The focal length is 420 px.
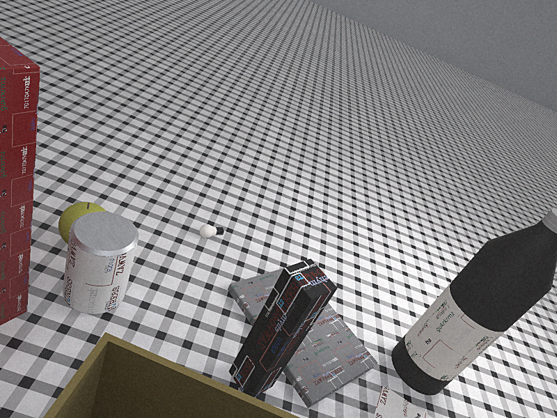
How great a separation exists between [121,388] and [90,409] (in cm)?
5.0

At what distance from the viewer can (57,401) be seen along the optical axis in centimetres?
27.5

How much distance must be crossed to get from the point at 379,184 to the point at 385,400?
634mm

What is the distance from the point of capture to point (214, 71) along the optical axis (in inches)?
51.35

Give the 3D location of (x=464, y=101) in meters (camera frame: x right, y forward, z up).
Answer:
(1.023, 2.333, 0.591)

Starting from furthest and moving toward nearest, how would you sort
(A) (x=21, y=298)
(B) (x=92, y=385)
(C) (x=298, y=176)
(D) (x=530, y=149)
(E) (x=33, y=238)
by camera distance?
(D) (x=530, y=149), (C) (x=298, y=176), (E) (x=33, y=238), (A) (x=21, y=298), (B) (x=92, y=385)

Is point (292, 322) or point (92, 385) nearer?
point (92, 385)

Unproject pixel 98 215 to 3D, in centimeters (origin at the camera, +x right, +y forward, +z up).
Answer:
(-21.2, 50.1, -0.8)

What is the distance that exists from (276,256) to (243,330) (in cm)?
17.6

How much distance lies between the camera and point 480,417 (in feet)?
2.042

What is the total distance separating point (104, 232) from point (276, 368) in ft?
0.829

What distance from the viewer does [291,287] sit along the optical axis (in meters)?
0.422

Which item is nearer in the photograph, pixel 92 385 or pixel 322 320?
pixel 92 385

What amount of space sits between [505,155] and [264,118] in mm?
1165

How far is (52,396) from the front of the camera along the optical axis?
1.428ft

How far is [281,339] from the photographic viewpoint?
44.5 centimetres

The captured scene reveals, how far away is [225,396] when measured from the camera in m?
0.325

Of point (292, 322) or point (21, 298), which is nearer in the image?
point (292, 322)

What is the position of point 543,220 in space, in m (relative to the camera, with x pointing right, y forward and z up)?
(0.306, 0.490, -0.013)

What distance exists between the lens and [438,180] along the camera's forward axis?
1289 mm

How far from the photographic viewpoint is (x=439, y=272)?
887 millimetres

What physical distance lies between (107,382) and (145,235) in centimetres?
33.3

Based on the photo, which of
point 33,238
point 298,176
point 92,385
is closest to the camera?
point 92,385
